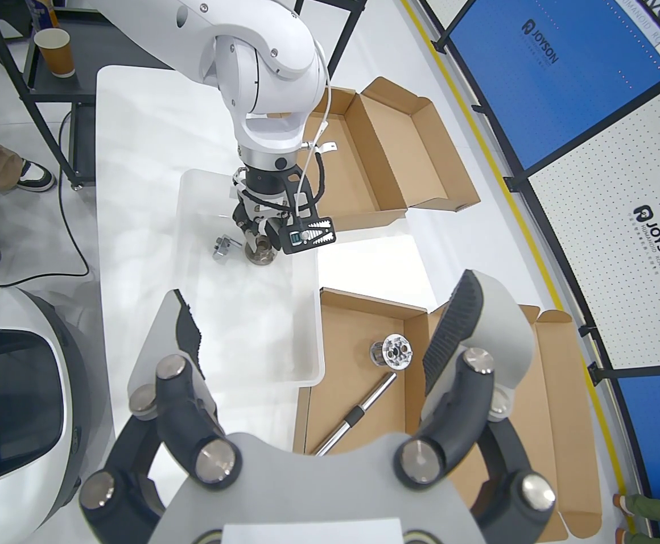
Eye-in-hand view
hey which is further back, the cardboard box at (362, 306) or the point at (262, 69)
The cardboard box at (362, 306) is deeper.
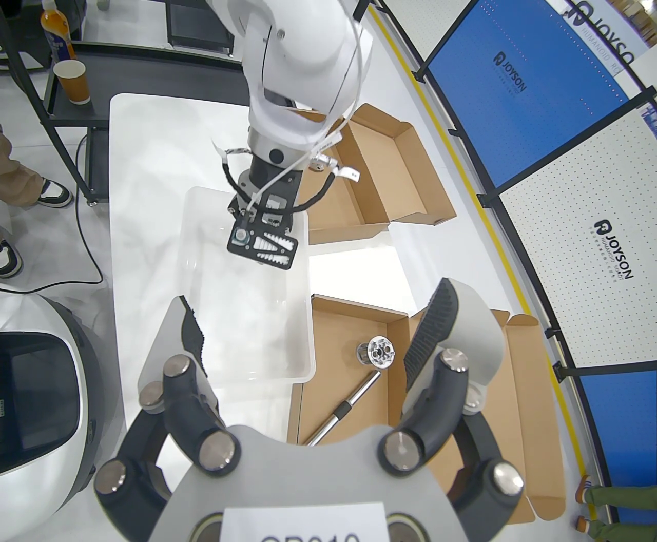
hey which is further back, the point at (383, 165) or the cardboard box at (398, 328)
The point at (383, 165) is deeper.
